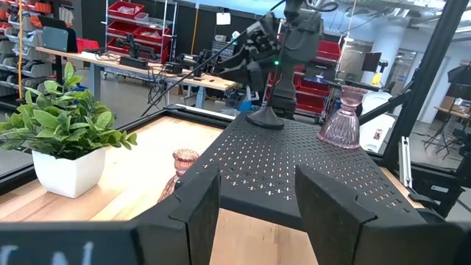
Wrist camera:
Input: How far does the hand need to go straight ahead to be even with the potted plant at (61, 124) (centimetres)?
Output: 18.1 centimetres.
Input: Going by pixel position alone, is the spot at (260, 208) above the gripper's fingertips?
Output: No.
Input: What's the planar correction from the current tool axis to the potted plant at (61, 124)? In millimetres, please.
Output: Left: 228 millimetres and down: 31 millimetres.
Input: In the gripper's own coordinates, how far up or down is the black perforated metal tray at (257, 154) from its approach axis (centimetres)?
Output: Down: 6.3 centimetres.
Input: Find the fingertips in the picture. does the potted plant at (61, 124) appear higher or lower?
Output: Higher.
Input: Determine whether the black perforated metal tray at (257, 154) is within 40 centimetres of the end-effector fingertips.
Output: Yes.
